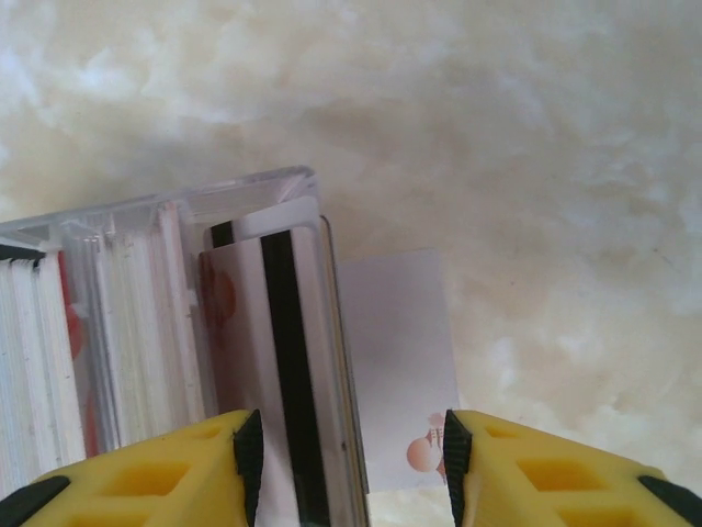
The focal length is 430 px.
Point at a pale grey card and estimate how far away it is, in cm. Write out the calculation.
Pixel: (393, 302)
Opposite edges: (387, 256), (418, 487)
Size in pixels = √((418 − 387)² + (487 − 256)²) = 233 px
Actual size ≈ 8.5 cm
Depth = focal length × actual size ÷ size in pixels = 430 × 8.5 ÷ 233 = 15.7 cm
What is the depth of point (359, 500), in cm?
9.0
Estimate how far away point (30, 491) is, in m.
0.06
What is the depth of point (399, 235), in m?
0.15
